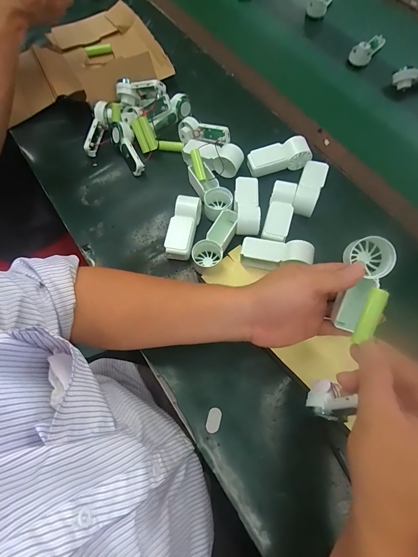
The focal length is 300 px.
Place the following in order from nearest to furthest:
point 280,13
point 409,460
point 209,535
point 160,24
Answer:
point 409,460
point 209,535
point 160,24
point 280,13

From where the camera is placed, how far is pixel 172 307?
0.981ft

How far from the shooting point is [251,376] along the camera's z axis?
1.177ft

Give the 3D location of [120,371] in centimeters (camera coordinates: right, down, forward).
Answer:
(-14.7, 15.5, 49.9)

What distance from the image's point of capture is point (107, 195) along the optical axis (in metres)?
0.47

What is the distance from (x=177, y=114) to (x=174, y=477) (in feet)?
1.69

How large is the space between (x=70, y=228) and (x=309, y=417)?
410 mm

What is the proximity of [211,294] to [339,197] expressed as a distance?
0.29 m

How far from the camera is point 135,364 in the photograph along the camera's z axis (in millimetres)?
509

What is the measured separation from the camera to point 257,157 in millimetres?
460

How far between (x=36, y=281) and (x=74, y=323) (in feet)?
0.18

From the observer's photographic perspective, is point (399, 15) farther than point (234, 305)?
Yes

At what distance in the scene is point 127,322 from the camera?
11.94 inches

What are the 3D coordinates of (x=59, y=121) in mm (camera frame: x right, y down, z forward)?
(-260, -273, 521)

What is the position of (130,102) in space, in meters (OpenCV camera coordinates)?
(-0.127, -0.286, 0.488)

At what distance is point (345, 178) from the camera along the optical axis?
46.0cm

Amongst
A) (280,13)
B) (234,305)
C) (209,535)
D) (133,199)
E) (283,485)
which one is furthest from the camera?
(280,13)

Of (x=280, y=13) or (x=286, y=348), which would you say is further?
(x=280, y=13)

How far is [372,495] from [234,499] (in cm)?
16.0

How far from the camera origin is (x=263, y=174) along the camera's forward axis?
1.521 feet

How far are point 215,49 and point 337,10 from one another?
30.2cm

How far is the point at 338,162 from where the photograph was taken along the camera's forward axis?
48.1 cm

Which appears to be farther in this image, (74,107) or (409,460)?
(74,107)
